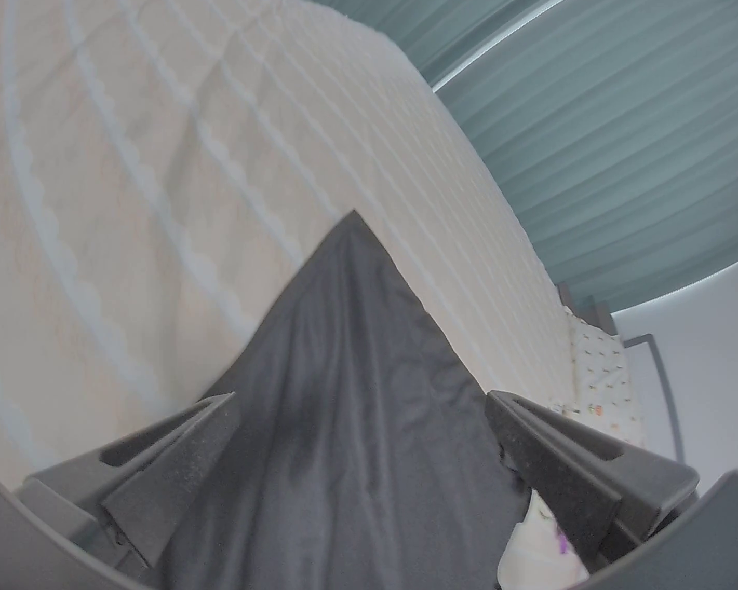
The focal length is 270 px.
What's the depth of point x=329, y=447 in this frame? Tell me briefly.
The distance between the lens and point x=329, y=447 is 190mm.

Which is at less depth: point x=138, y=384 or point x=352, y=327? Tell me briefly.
Of point x=138, y=384 and point x=352, y=327, the lower depth value goes to point x=138, y=384.

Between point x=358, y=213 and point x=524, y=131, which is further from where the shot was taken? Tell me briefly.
When point x=524, y=131 and point x=358, y=213 are compared by camera distance, the farther is point x=524, y=131.

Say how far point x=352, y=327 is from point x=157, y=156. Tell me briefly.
The actual distance between point x=352, y=327 and point x=157, y=156 is close to 216mm.

